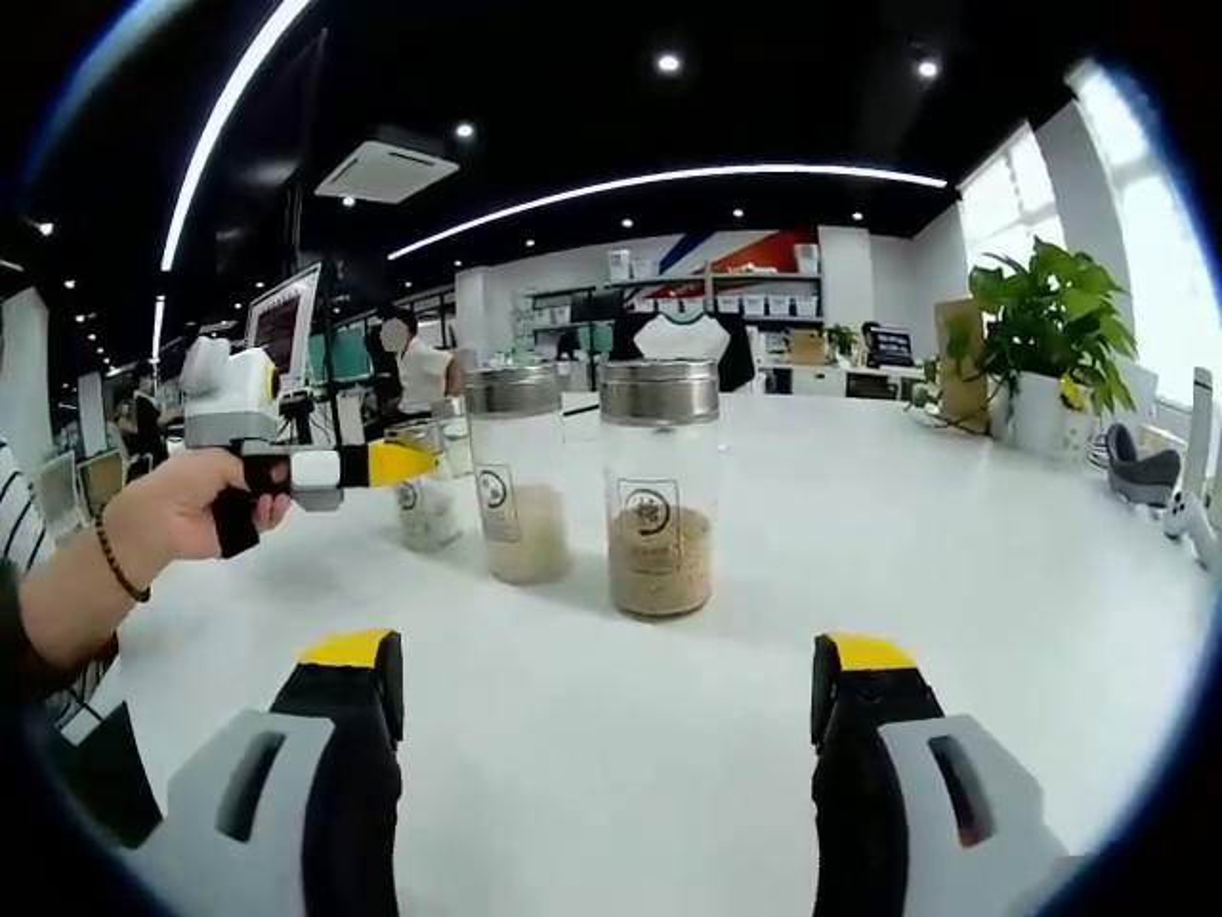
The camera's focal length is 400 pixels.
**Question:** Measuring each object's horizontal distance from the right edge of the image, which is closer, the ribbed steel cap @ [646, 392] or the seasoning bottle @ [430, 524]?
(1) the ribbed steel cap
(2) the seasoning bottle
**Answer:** 1

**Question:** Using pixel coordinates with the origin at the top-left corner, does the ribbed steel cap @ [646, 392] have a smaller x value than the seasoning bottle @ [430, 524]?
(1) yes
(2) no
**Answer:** 2

